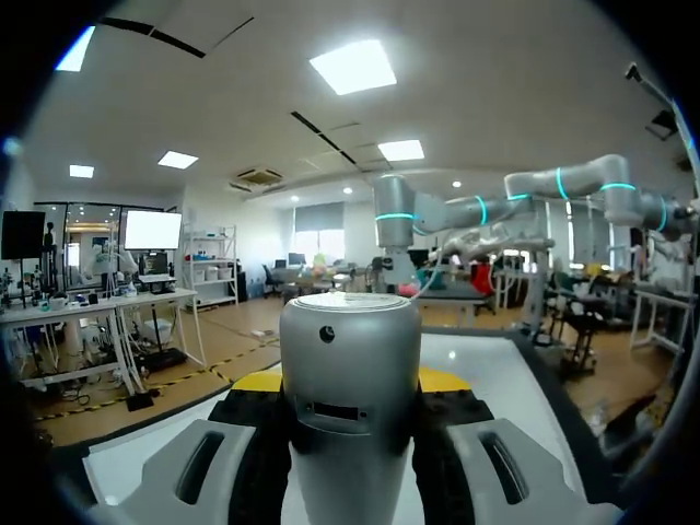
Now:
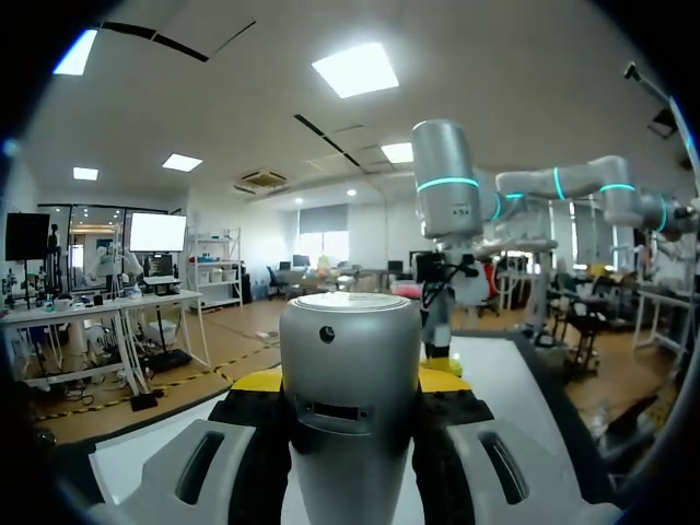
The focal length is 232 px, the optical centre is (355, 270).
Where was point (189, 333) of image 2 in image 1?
[185, 331]
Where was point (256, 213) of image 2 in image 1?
[252, 211]
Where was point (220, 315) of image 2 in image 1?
[216, 313]
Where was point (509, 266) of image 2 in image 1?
[505, 265]
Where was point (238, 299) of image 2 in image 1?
[234, 297]
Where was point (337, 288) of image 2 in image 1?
[333, 286]
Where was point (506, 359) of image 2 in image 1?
[505, 358]
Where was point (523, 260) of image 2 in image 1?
[520, 259]
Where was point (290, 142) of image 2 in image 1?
[286, 140]
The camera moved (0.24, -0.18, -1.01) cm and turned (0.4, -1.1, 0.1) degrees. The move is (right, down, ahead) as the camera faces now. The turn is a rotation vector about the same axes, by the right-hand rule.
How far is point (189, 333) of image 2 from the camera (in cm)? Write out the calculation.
Same point in image 1: (185, 331)
Lens distortion: too large to triangulate
Estimated depth ~ 260.4 cm
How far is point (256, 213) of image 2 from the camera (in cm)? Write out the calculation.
Same point in image 1: (252, 211)
Lens distortion: too large to triangulate
Estimated depth ~ 530.2 cm
